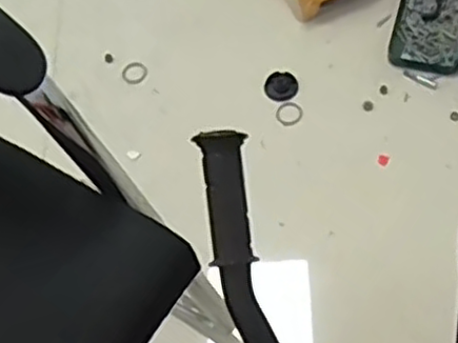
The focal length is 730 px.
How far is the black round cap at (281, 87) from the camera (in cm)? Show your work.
Endpoints: (263, 87), (298, 87)
True span ≈ 5.9 cm
Span in the image = 298 − 263 = 35 px
Depth = focal length × true span / span in the image = 730 × 5.9 / 35 = 123.1 cm
